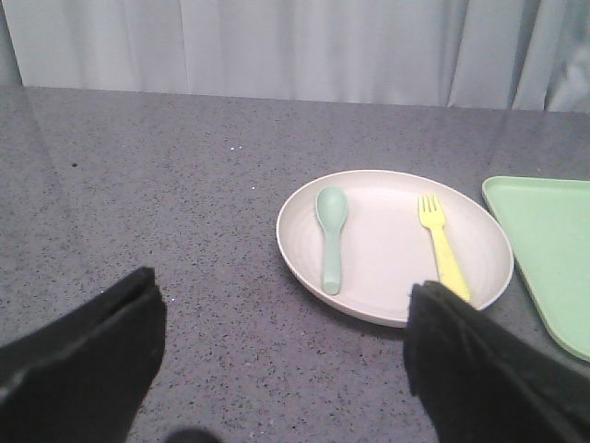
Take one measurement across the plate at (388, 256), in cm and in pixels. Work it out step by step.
Actual span ≈ 21.7 cm
Opposite edges: (277, 225), (512, 272)
Apparent span = √((512 − 277)² + (272 − 225)²) = 240 px
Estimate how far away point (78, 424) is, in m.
0.077
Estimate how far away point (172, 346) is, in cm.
36.2
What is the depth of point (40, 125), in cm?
67.0
